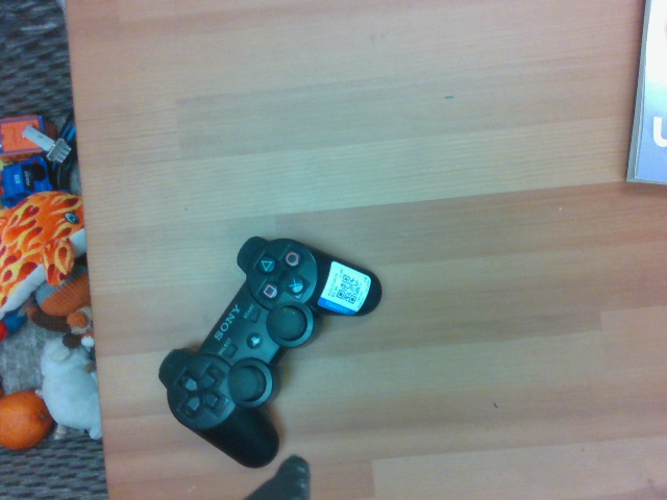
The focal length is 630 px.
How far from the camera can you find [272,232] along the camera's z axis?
42.9 centimetres

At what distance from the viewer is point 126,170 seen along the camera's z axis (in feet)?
1.424

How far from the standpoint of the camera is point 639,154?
413 millimetres

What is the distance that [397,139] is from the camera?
1.405ft

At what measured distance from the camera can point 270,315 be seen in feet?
1.239

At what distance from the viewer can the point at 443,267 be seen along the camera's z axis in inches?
16.68

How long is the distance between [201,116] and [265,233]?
0.301 ft

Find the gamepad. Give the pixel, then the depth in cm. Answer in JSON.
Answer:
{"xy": [267, 338], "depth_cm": 38.1}

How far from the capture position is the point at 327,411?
421mm

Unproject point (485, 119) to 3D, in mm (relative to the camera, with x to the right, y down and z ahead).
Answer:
(101, -84, 427)

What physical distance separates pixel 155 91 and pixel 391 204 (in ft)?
0.587

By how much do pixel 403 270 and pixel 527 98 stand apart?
0.467 ft

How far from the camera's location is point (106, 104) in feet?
1.430

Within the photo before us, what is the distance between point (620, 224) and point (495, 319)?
0.340 ft

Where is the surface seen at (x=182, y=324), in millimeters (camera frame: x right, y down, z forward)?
(-103, 55, 428)
